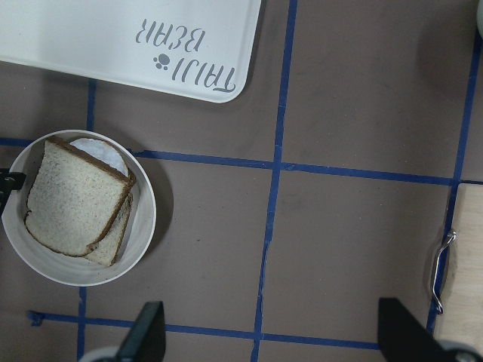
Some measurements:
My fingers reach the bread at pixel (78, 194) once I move 21.0 cm to the left, 1.3 cm up and 26.2 cm forward.
